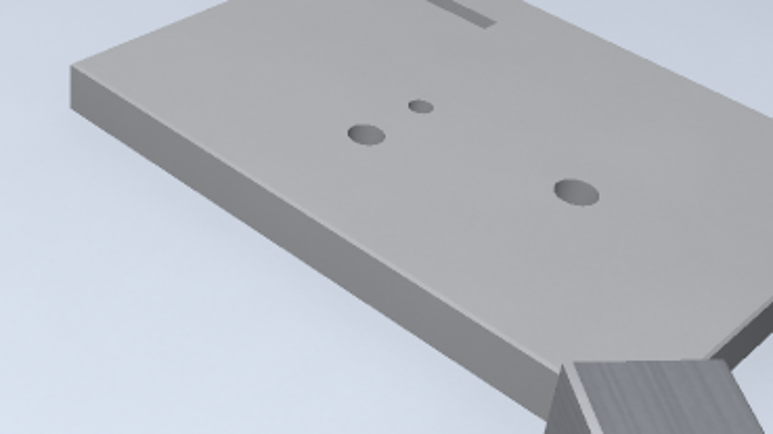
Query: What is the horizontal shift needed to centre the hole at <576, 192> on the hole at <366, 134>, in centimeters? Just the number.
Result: 4
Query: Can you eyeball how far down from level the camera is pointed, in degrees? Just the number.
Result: 36
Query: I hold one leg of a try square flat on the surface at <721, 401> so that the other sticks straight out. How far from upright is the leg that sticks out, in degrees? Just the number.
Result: 0
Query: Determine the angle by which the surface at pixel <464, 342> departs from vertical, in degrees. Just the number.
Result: 0
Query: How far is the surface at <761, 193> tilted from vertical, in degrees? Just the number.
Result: 90
